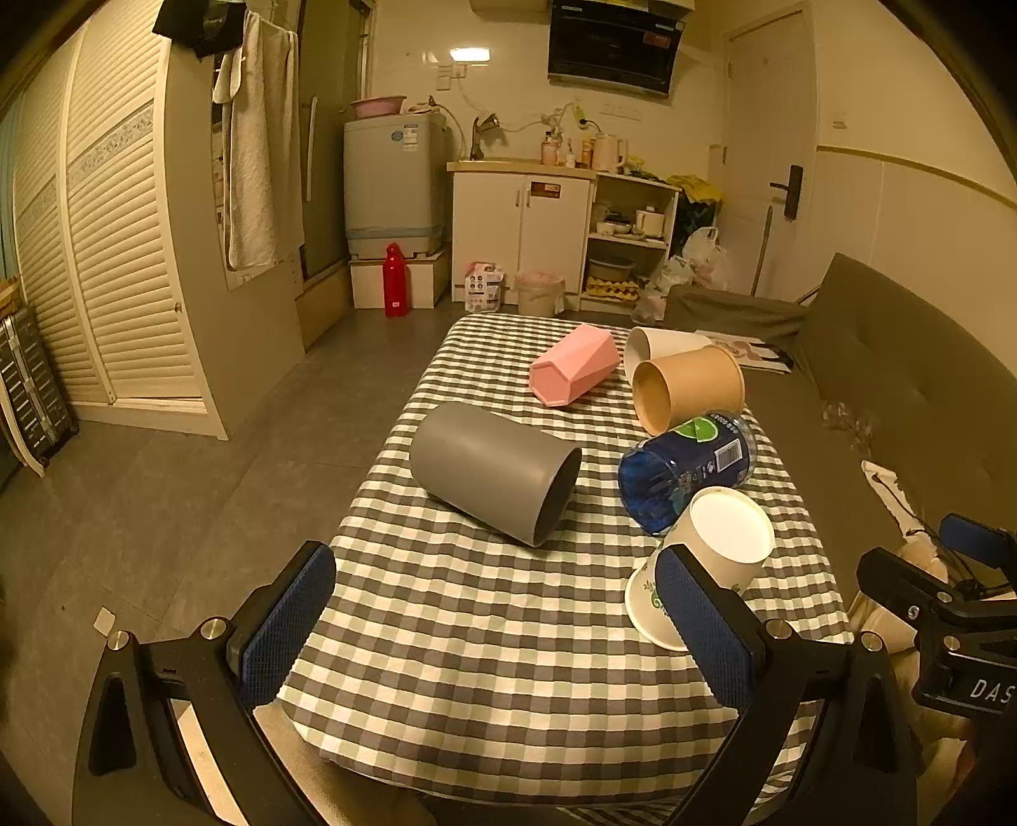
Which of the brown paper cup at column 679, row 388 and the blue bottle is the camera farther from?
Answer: the brown paper cup
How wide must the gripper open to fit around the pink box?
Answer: 0.056 metres
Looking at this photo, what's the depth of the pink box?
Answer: 0.374 metres
